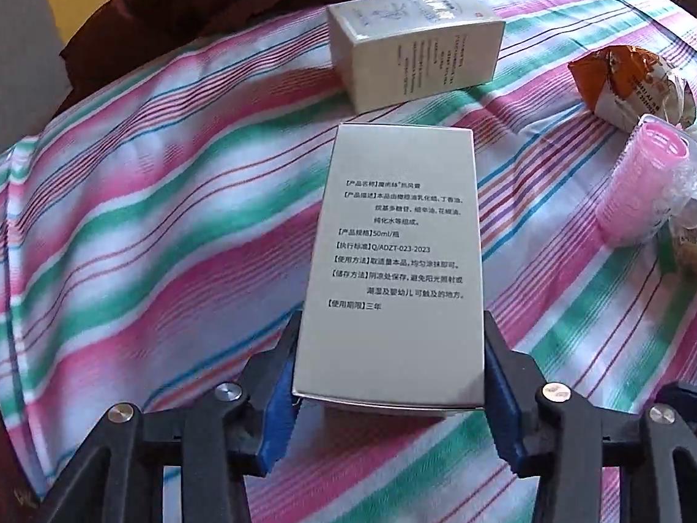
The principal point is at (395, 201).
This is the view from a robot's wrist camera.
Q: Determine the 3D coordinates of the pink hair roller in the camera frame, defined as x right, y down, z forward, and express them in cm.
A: (11.6, -1.6, 14.3)
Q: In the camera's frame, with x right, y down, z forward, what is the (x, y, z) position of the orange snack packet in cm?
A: (14.7, -9.0, 19.7)
